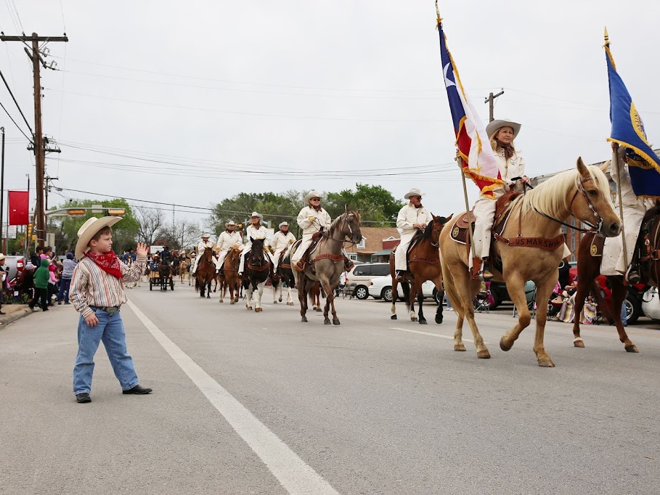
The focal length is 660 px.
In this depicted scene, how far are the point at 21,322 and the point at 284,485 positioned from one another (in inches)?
579

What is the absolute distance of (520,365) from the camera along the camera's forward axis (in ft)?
25.6

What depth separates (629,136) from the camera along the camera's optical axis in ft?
28.8

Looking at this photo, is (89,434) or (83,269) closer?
(89,434)

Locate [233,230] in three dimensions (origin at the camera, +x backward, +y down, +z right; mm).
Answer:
(-25482, -657, -3720)

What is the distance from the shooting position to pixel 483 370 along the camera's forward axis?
7.50 meters

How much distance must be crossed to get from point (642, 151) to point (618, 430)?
504 cm

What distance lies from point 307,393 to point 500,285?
1688 cm

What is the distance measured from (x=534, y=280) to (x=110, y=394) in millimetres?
4935

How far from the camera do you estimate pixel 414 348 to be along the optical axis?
31.9ft

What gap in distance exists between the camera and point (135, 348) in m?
10.2

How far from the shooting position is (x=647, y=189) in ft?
28.4

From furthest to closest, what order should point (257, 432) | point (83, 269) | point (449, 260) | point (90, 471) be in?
point (449, 260) → point (83, 269) → point (257, 432) → point (90, 471)

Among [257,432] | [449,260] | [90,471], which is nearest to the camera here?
[90,471]

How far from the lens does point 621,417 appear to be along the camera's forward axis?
518 centimetres

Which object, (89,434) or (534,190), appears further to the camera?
(534,190)

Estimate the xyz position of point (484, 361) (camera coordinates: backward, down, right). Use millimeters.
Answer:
(-8239, 1429, 1945)

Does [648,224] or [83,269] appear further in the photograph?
[648,224]

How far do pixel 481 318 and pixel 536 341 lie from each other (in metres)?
9.73

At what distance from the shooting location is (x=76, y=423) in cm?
541

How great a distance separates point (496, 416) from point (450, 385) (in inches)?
52.1

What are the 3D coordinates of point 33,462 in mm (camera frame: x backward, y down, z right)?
(-4366, 1413, -1947)

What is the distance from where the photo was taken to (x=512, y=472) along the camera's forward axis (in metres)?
3.96
